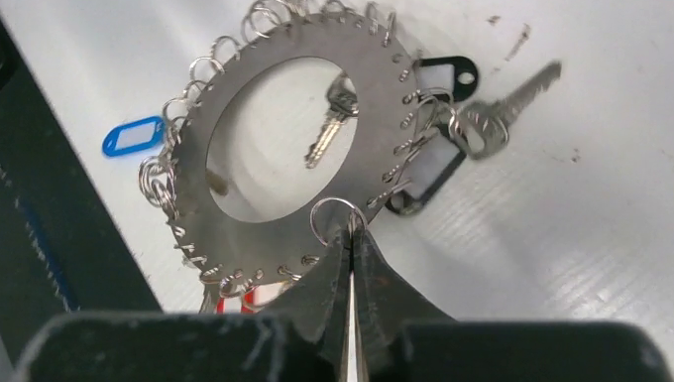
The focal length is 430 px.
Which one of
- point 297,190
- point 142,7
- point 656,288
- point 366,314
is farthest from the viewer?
point 142,7

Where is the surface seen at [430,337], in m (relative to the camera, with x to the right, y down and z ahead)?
(0.007, 0.011, 0.032)

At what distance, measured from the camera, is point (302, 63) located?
226mm

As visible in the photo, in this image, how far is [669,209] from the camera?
0.510ft

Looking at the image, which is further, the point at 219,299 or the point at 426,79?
the point at 219,299

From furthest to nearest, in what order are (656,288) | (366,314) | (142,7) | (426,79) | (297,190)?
(142,7), (297,190), (426,79), (656,288), (366,314)

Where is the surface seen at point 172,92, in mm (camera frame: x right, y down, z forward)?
(-99, -59, 262)

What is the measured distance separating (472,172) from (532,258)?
0.044 meters

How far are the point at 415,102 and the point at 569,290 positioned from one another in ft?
0.325

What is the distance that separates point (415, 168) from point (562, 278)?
7.6 cm

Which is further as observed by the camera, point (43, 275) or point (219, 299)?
point (43, 275)

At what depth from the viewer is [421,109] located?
184mm

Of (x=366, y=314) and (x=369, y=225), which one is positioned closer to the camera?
(x=366, y=314)

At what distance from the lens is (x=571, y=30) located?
0.175m

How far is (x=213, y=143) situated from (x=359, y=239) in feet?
0.444

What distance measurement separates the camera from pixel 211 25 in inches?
10.03

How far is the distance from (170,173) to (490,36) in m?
0.176

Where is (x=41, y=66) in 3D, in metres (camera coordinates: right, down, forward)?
(-0.212, -0.089, 0.315)

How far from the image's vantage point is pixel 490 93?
0.186m

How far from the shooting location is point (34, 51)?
31.9 cm

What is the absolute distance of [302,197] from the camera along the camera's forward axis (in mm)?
218

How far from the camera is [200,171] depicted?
9.12 inches

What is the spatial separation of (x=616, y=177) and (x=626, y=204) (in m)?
0.012
